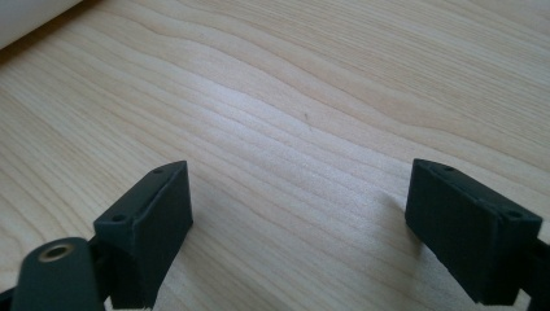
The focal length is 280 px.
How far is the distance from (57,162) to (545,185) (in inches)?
7.89

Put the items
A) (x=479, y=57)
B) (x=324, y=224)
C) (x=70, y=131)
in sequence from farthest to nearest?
(x=479, y=57) → (x=70, y=131) → (x=324, y=224)

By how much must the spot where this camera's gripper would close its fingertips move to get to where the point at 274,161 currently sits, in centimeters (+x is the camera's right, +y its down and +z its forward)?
(-0.9, -0.4, 0.6)

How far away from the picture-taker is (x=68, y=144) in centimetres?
12.3

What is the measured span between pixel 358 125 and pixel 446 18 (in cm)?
9.8

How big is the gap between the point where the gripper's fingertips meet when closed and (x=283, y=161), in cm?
0.9

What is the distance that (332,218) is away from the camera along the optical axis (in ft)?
0.348

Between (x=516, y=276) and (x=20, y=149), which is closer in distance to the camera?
(x=516, y=276)

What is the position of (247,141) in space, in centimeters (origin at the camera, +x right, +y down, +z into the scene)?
(-1.2, -0.6, 12.3)

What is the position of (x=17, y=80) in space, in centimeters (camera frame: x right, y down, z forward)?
(-12.9, -3.7, 14.1)

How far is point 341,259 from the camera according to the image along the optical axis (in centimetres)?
9.9

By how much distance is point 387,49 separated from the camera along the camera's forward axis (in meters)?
0.151

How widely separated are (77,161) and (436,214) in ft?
0.444

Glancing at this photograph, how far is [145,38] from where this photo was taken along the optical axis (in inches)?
6.17

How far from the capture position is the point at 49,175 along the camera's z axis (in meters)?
0.116

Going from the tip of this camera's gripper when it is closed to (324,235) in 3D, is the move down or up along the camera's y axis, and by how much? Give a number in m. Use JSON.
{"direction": "down", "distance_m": 0.023}

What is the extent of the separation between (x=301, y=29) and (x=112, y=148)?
116 mm

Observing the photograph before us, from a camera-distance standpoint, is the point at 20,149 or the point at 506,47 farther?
the point at 506,47

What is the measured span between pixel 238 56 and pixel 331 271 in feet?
0.370

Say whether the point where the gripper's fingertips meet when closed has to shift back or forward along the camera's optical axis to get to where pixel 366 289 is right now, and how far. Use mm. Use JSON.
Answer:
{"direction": "back", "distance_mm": 18}

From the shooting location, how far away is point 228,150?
0.121 m

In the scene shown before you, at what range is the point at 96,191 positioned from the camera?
0.368ft

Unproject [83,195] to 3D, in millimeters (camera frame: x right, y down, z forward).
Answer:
(-76, 16, 112)

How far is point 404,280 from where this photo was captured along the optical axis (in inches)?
3.76

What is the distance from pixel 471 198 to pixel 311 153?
64 mm

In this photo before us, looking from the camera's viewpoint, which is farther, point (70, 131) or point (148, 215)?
point (70, 131)

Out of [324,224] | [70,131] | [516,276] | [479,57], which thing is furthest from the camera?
[479,57]
